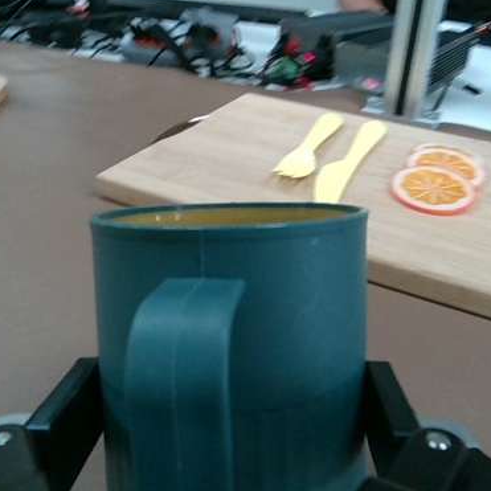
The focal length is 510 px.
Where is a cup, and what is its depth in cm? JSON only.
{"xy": [230, 303], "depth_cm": 10.1}
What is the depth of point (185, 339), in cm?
9.5
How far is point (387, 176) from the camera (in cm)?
38.8
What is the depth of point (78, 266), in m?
0.297
